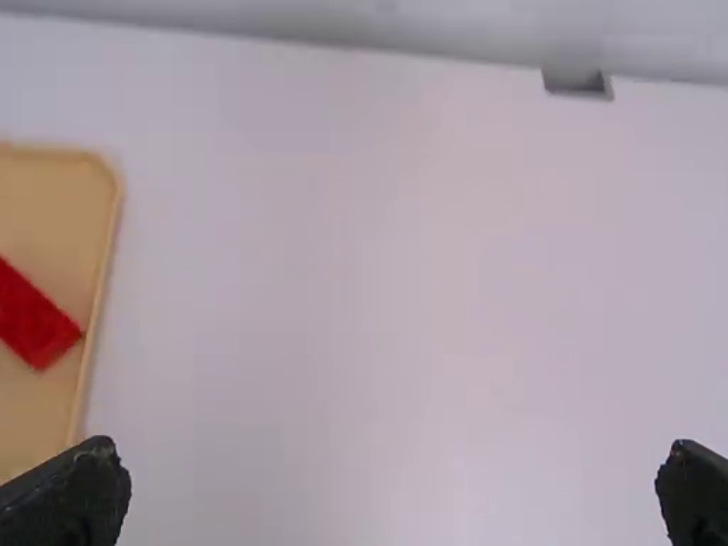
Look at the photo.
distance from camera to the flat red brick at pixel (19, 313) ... 0.315m.
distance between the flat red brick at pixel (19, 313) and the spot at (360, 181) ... 0.231m.
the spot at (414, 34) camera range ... 0.483m.
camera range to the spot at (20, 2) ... 0.448m.
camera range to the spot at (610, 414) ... 0.363m.
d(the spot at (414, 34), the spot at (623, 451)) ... 0.372m.
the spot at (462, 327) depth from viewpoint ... 0.374m.
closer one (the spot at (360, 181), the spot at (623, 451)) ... The spot at (623, 451).
